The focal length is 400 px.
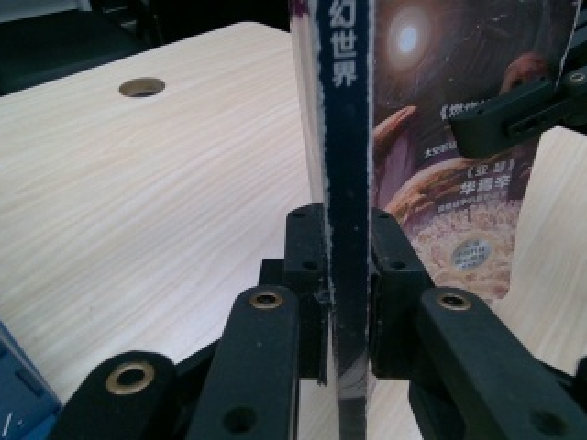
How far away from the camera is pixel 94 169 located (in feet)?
1.095

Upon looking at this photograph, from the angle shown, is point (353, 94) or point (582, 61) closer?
point (353, 94)

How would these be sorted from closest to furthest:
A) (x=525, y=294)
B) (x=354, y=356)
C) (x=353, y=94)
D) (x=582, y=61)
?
(x=353, y=94), (x=354, y=356), (x=582, y=61), (x=525, y=294)

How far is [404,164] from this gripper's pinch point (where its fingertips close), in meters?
0.079

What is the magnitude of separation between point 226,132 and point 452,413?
1.138ft

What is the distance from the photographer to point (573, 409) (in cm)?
4.7

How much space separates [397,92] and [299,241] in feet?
0.305

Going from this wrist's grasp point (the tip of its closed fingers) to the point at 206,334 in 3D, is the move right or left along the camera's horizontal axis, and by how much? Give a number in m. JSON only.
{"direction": "left", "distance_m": 0.062}

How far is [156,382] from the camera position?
0.057 metres

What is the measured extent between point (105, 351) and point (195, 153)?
0.626 ft

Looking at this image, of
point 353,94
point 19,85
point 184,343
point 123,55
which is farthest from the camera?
point 123,55

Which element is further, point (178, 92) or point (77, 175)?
point (178, 92)

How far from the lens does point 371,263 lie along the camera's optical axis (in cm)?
8.7

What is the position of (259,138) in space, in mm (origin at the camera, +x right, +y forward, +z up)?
(-32, 376, 77)

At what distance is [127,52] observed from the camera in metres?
1.025

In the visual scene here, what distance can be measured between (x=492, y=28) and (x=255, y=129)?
264 mm

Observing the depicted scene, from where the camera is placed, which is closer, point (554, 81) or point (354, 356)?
point (354, 356)

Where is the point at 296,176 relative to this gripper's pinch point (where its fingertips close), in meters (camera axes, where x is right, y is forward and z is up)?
(-0.010, 0.222, 0.044)

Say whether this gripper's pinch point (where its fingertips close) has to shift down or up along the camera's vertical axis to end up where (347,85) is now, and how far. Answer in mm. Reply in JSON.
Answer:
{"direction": "up", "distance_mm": 25}

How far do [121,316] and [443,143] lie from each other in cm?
19.8

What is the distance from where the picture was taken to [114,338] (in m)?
0.223

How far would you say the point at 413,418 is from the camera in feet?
0.640

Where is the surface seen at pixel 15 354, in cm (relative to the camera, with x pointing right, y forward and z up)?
(-11.1, 16.0, -5.4)

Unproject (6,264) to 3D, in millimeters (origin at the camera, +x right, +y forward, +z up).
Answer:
(-184, 258, -29)

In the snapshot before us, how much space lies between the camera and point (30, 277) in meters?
0.252

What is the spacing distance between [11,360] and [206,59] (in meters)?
0.432

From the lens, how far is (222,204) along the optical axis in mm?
307
